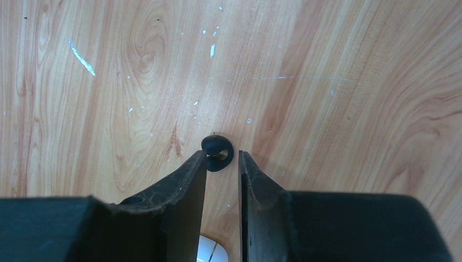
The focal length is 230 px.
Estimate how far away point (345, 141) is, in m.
0.15
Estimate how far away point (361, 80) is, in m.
0.14
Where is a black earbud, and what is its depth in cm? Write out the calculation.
Position in the image: (217, 150)
Opposite edges: (213, 134), (223, 168)
Apparent size = sqrt((223 - 213)**2 + (168 - 134)**2) = 35 px
Actual size ~ 2.6 cm
Depth = focal length * actual size / apparent size = 230 * 2.6 / 35 = 17.1 cm
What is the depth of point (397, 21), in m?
0.13
